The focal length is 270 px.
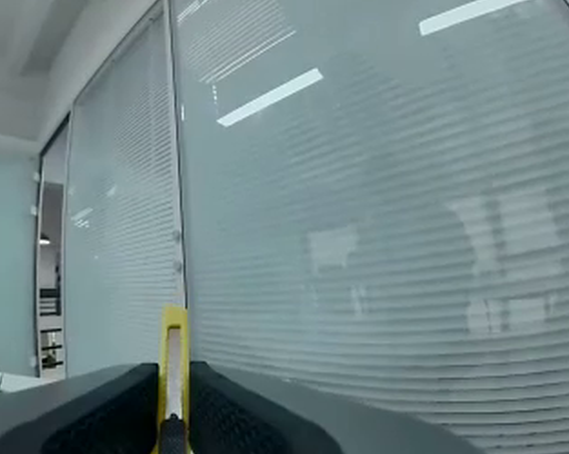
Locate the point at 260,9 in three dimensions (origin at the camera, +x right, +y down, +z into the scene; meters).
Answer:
(-0.022, -0.660, 0.734)

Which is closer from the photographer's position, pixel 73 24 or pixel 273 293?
pixel 273 293

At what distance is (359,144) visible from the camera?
589 mm

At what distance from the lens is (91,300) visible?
1.04 m

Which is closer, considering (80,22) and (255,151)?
(255,151)

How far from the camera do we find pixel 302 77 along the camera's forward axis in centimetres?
66.1

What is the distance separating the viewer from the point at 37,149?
1786mm

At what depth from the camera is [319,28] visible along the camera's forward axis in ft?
2.11

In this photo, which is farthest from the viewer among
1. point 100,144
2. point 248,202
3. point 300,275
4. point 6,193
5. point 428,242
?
point 6,193

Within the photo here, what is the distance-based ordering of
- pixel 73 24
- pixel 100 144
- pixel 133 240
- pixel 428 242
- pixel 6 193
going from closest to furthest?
1. pixel 428 242
2. pixel 133 240
3. pixel 100 144
4. pixel 6 193
5. pixel 73 24

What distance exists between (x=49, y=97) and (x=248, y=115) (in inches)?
95.95

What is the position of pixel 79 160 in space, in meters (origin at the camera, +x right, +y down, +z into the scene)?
(-1.174, -0.415, 1.276)

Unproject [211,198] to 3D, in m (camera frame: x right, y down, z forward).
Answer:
(-0.203, -0.082, 0.767)

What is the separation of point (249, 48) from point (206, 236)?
581 mm

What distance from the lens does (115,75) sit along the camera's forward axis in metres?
1.16

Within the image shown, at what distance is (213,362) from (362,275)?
1.514ft

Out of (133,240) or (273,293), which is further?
(133,240)

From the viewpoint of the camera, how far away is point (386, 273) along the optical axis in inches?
21.43

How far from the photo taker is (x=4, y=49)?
145.4 centimetres

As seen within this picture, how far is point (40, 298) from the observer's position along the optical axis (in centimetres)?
173.3

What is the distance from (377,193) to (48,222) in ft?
8.33

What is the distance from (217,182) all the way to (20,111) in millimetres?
2664

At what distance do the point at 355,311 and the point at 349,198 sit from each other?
0.22 metres
